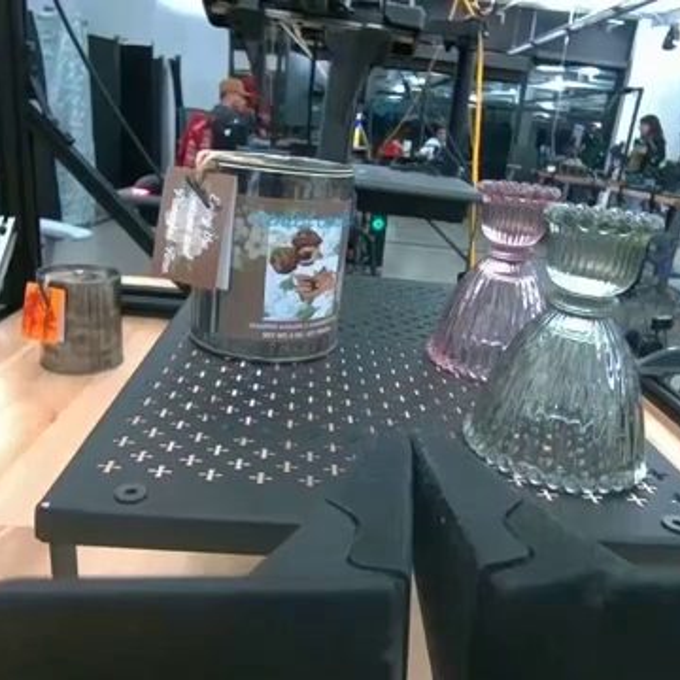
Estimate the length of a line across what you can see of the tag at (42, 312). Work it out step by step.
Real size ≈ 5.0 cm
Edges: (41, 342), (44, 289)
Apparent size = √((44 - 41)² + (342 - 289)²) = 53 px
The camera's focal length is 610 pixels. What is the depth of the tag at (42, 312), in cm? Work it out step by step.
Depth = focal length × real size / apparent size = 610 × 5.0 / 53 = 57.5 cm
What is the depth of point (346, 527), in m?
0.07
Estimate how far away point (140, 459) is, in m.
0.20
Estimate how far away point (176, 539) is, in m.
0.18
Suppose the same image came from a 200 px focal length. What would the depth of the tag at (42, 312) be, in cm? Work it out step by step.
Depth = focal length × real size / apparent size = 200 × 5.0 / 53 = 18.9 cm
